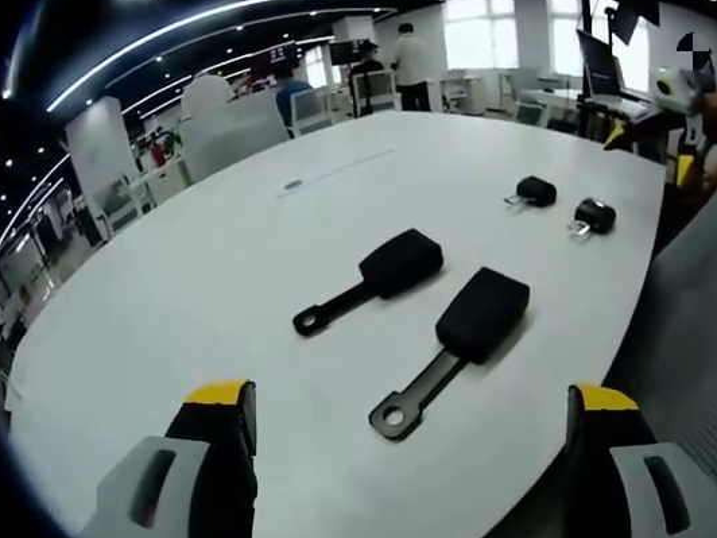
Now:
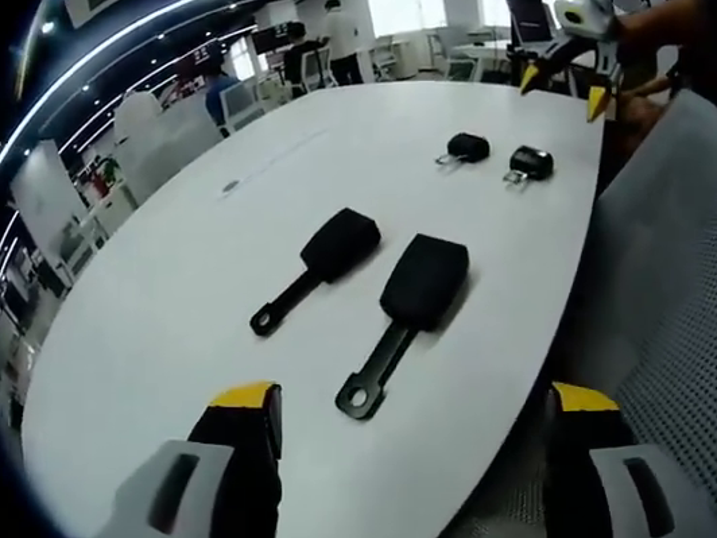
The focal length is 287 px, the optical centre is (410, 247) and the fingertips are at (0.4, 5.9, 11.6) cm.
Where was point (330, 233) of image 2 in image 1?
[393, 251]
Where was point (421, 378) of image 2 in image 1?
[463, 409]
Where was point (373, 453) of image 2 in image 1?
[401, 476]
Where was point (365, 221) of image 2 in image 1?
[431, 245]
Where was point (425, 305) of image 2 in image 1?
[478, 337]
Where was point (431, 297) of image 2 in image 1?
[486, 330]
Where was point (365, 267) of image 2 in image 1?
[424, 290]
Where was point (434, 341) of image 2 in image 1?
[482, 375]
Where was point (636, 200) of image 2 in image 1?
[691, 264]
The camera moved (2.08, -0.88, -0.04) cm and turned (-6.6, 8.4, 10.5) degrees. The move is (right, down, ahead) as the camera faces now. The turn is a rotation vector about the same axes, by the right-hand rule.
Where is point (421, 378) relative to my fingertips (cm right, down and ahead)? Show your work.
Match in image 1: (463, 409)
Lens distortion: too large to triangulate
Depth by eye ≈ 19.3 cm
Right of the camera ≈ 0.8 cm
Down from the camera ≈ 9.5 cm
Offset = (right, down, depth) − fingertips = (0.8, 9.5, 19.3) − (0.4, 5.9, 11.6) = (0.4, 3.6, 7.7) cm
If I closed now, would that point be between the fingertips? no
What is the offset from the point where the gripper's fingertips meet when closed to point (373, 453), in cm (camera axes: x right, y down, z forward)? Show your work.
Match in image 1: (401, 476)
Lens distortion: too large to triangulate
Depth by eye ≈ 15.6 cm
Right of the camera ≈ -2.5 cm
Down from the camera ≈ 13.9 cm
Offset = (right, down, depth) − fingertips = (-2.5, 13.9, 15.6) − (0.4, 5.9, 11.6) = (-2.9, 8.0, 4.0) cm
If I closed now, would that point be between the fingertips? no
